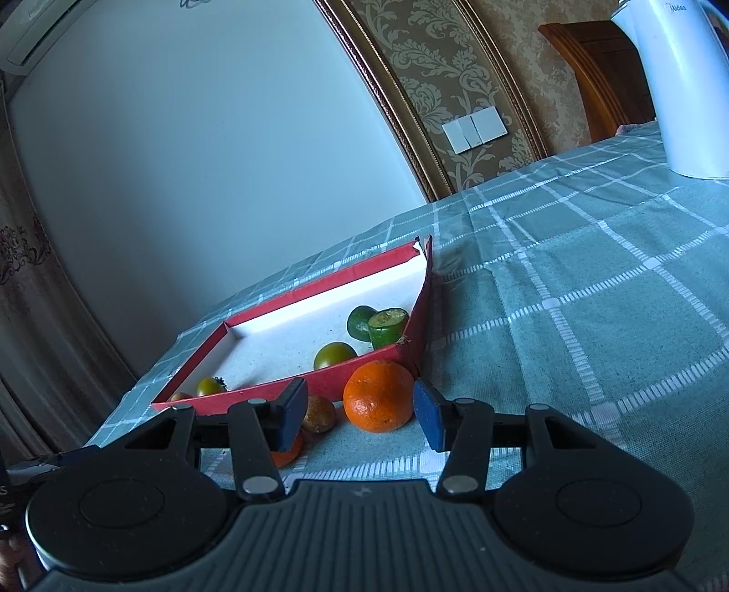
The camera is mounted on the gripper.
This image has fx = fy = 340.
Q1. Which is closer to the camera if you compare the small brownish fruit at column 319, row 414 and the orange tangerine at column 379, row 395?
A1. the orange tangerine

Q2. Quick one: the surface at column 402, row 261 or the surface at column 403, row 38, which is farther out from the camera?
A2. the surface at column 403, row 38

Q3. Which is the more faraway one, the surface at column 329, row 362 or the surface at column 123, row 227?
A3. the surface at column 123, row 227

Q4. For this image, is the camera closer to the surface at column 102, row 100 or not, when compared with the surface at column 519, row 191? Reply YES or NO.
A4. NO

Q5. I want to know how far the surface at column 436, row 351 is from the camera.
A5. 0.245 metres

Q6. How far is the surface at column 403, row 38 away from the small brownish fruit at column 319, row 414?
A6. 0.952 metres

